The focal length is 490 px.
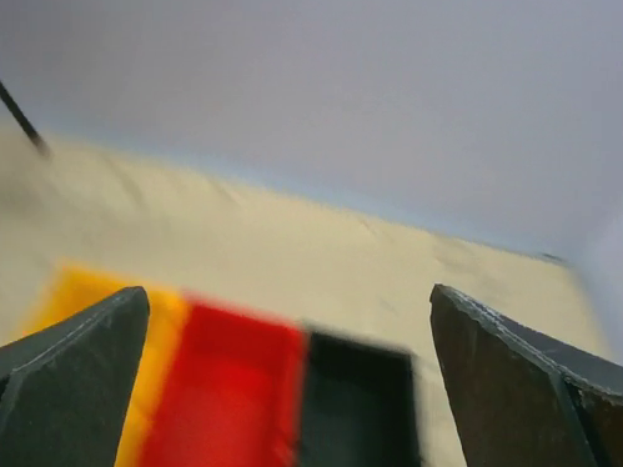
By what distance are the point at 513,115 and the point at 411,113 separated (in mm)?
150

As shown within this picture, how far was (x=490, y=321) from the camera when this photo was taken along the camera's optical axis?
0.111m

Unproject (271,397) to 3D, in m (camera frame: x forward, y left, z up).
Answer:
(0.471, 0.039, -0.158)

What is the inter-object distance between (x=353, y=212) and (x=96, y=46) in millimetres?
436

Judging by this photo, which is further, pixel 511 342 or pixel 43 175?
pixel 43 175

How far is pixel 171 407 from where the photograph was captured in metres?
0.438

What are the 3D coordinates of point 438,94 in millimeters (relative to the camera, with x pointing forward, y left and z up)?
(711, -182, 199)

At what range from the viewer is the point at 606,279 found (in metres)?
0.751

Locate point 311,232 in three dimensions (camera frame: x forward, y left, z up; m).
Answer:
(0.683, 0.000, 0.001)

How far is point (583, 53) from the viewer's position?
66.9 centimetres

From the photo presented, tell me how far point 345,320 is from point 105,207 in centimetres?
31.9

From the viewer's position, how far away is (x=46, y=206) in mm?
551

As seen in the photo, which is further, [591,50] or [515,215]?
[515,215]

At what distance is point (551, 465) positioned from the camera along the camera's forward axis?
8.2cm

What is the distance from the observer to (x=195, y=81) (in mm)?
700

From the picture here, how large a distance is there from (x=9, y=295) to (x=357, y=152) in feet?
1.692

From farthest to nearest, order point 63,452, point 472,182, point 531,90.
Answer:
1. point 472,182
2. point 531,90
3. point 63,452

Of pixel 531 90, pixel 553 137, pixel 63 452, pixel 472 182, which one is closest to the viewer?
pixel 63 452

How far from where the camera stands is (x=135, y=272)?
0.533 metres

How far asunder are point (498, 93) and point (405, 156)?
0.524 feet

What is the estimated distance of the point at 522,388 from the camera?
92 mm

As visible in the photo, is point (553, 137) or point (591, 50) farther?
point (553, 137)

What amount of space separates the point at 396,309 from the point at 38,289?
1.371ft
